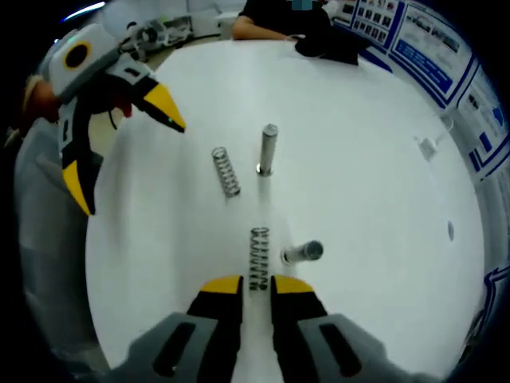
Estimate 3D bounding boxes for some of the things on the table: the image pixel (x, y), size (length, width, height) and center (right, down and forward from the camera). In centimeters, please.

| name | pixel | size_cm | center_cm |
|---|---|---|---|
| metal pin | [313, 250] | [1.3, 1.2, 5.8] | [2.9, 4.4, 10.8] |
| metal pin | [270, 132] | [1.2, 1.2, 5.8] | [1.0, -3.1, 14.1] |

